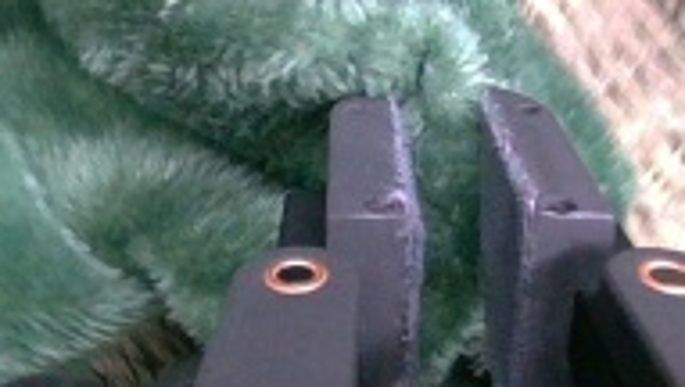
the green fleece garment near (199,12) z distance from camera:
9.7 centimetres.
spatial distance the green fleece garment near (199,12) to the point at (582,245):
5.4 centimetres.
depth of the point at (582,245):
7.8 centimetres.
depth at the point at (554,245):
7.8 centimetres.
depth to the point at (202,23):
9.8 centimetres.
the point at (202,23) distance from the point at (105,155):
2.8 centimetres.
